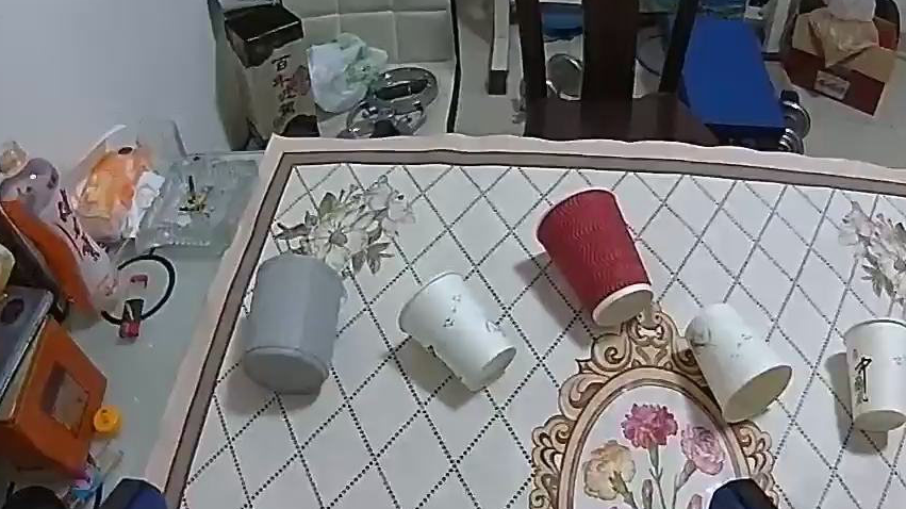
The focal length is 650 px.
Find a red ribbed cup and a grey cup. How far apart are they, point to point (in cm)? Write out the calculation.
Red ribbed cup: pixel (586, 235), depth ≈ 58.8 cm
Grey cup: pixel (296, 297), depth ≈ 56.8 cm
Difference in the image plane ≈ 26.7 cm
Depth difference = 58.8 − 56.8 = 2.0 cm
Total distance = √(difference in the image plane² + depth difference²) = √(26.7² + 2.0²) = 26.8 cm
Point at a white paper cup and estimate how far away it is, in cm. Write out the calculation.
Pixel: (443, 316)
Opposite edges: (419, 290), (502, 372)
Apparent size = √((502 − 419)² + (372 − 290)²) = 117 px
Real size ≈ 10.0 cm
Depth = focal length × real size / apparent size = 650 × 10.0 / 117 = 55.6 cm
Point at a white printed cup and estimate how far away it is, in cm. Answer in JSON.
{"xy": [875, 345], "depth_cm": 49.6}
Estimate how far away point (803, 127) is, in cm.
174.7
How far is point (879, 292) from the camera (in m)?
0.599
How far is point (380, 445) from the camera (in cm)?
55.4
